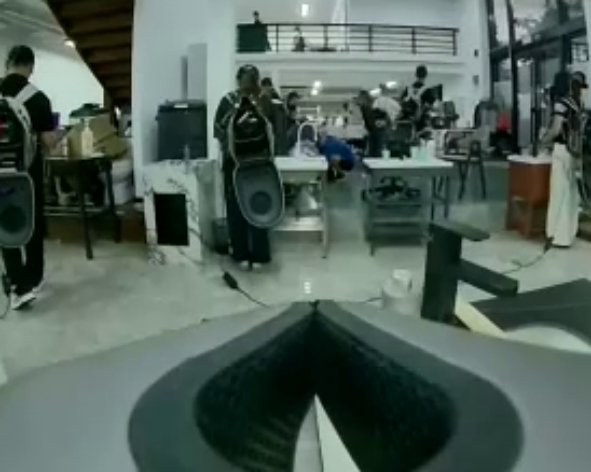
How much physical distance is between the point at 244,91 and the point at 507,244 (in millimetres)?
2640

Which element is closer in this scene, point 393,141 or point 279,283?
point 279,283

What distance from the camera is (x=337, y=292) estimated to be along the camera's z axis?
2205 millimetres

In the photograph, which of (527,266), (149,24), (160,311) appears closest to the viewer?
(160,311)

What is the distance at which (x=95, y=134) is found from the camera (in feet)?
8.887

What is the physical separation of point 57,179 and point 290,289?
2.367m

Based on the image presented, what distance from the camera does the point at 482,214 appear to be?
303.3cm

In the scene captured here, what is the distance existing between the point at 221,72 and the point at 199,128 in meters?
0.590

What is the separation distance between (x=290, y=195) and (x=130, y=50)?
2850 millimetres

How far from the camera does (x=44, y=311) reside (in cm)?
185.4

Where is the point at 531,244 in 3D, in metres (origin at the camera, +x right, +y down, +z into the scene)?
(2.158, 0.179, 2.638)

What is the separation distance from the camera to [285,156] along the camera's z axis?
9.956ft

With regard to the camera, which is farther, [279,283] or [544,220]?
[544,220]

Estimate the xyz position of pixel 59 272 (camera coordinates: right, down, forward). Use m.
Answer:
(-1.848, 0.371, 2.333)

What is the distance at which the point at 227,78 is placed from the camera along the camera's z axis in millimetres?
2511

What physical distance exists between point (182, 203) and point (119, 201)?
105.5 centimetres

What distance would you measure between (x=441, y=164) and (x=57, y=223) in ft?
11.944

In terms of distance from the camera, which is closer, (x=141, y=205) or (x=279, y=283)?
(x=279, y=283)

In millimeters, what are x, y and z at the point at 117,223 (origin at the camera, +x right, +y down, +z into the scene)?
(-1692, -65, 2942)

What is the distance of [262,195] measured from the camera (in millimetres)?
2226

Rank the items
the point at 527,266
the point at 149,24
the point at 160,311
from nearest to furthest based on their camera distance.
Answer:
1. the point at 160,311
2. the point at 527,266
3. the point at 149,24

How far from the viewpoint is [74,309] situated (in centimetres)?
192.1

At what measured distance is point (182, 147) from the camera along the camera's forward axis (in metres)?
2.913
